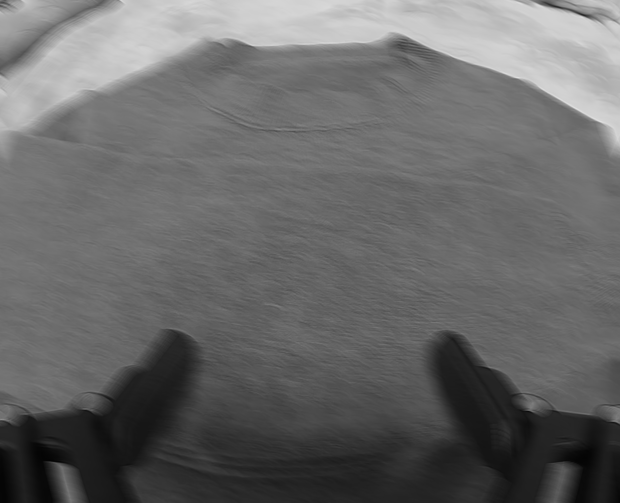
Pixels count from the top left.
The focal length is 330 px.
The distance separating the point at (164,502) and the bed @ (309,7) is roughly 34.9 centimeters.
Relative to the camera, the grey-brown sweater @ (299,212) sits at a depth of 15.0 centimeters.
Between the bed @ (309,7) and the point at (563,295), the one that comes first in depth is the point at (563,295).
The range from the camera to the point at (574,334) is 12.1 centimeters.
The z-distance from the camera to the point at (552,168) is 16.2 centimeters.
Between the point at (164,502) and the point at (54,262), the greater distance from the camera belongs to the point at (54,262).
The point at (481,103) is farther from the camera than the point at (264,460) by 7.9 centimeters.
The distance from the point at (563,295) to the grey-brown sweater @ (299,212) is 14.0 centimeters.
